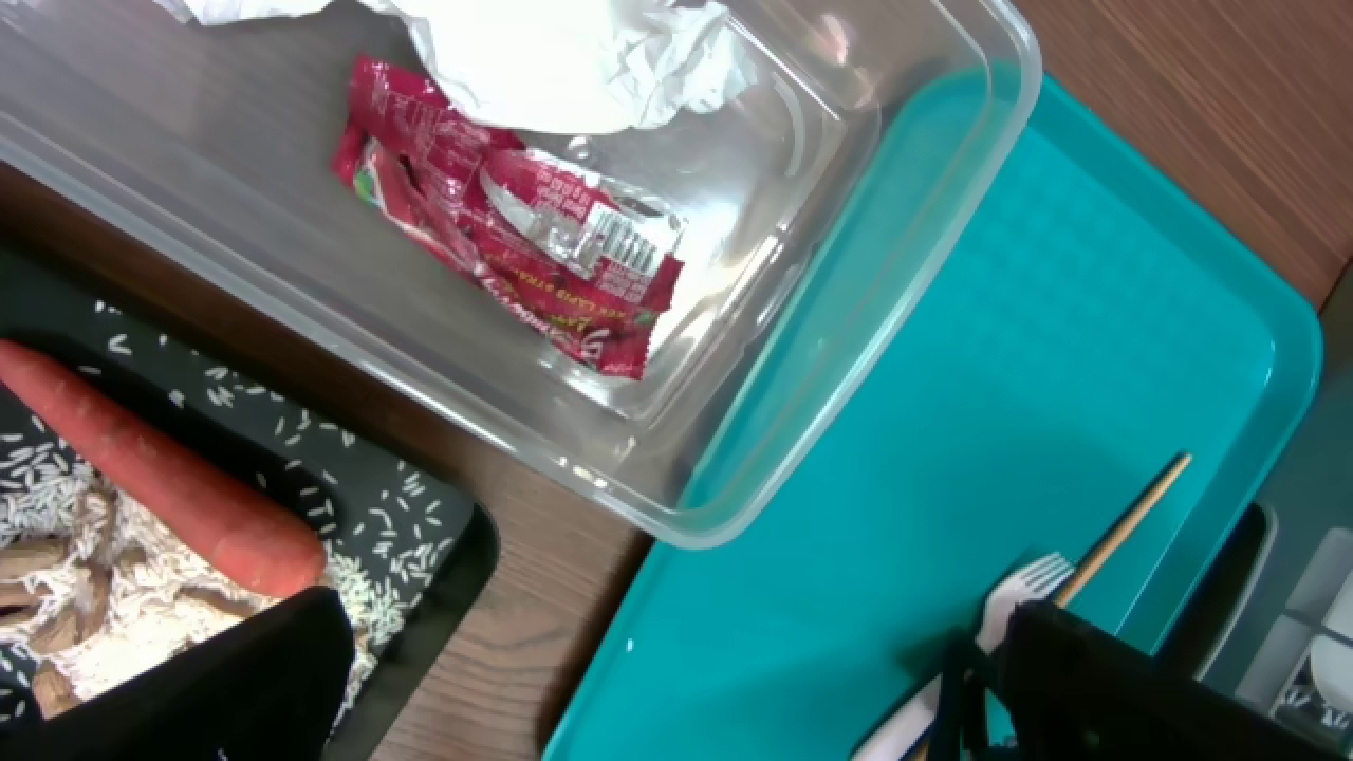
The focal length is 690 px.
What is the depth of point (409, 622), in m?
0.29
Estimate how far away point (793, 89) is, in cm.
28.6
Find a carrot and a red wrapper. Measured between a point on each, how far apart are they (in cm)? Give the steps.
Carrot: pixel (246, 535), depth ≈ 24.4 cm
Red wrapper: pixel (546, 231), depth ≈ 25.7 cm
Offset in the image plane ≈ 15.4 cm
Depth offset = 25.7 - 24.4 = 1.3 cm
Straight-line distance = √(offset in the image plane² + depth offset²) = √(15.4² + 1.3²) = 15.5 cm
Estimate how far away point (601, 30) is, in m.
0.22
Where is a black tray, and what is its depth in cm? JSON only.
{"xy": [58, 318], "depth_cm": 23.6}
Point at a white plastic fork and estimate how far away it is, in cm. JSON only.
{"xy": [1041, 578], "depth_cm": 36.9}
